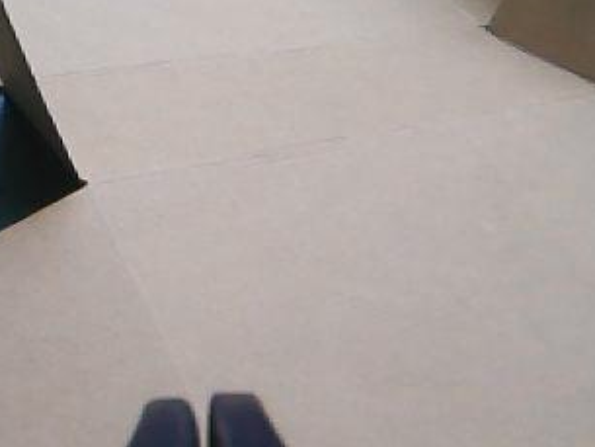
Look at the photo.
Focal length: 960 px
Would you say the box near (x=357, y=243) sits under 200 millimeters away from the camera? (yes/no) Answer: No.
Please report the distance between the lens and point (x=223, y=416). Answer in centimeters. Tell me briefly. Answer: The distance from the camera to point (x=223, y=416) is 10.9 centimeters.
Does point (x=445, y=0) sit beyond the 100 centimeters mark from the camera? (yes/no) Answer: No.
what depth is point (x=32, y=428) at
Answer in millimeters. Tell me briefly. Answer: The camera is separated from point (x=32, y=428) by 304 millimeters.
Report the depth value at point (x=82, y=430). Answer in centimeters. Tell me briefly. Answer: The distance from the camera to point (x=82, y=430) is 30.8 centimeters.
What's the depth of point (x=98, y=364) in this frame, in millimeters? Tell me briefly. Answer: From the viewpoint of this photo, point (x=98, y=364) is 330 millimeters away.
